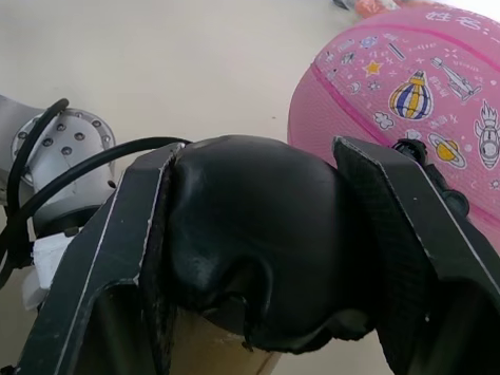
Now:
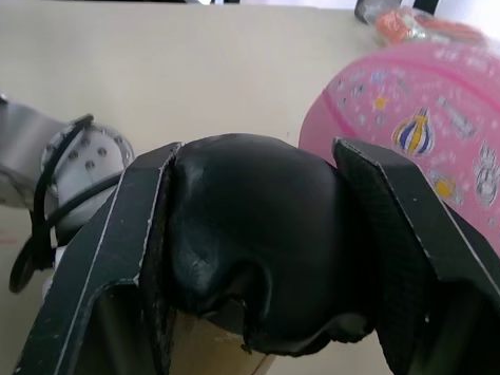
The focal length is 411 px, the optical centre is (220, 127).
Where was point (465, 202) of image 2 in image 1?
[468, 165]
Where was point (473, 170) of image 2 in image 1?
[474, 131]
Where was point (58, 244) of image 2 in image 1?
[37, 237]
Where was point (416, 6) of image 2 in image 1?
out of view
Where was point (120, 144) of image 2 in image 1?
[99, 127]
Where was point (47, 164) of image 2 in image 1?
[20, 152]
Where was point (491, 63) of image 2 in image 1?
[484, 23]
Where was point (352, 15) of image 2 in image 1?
[330, 1]
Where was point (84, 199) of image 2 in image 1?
[63, 185]
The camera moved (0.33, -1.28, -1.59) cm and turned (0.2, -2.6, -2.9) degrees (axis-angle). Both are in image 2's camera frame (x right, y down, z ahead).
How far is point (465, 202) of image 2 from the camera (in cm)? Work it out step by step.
In image 1: (468, 165)
Lens distortion: small
Without the rotation = (468, 165) rotated by (-0.2, 2.6, 2.9) degrees = (492, 181)
Parallax in x = 492 − 465 = 27 px
Pixels from centre = 492 − 220 = 272 px
Depth = (focal length × move right − pixels from centre × move ahead) / parallax = (411 × 0.33 − 272 × (-1.59)) / 27 = (135.63 − (-432.48)) / 27 = 568.11 / 27 = 21.0 cm
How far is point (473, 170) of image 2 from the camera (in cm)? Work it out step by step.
In image 1: (474, 131)
Lens distortion: small
Without the rotation = (474, 131) rotated by (-0.2, 2.6, 2.9) degrees = (500, 146)
Parallax in x = 500 − 473 = 27 px
Pixels from centre = 500 − 220 = 280 px
Depth = (focal length × move right − pixels from centre × move ahead) / parallax = (411 × 0.33 − 280 × (-1.59)) / 27 = (135.63 − (-445.2)) / 27 = 580.83 / 27 = 21.5 cm
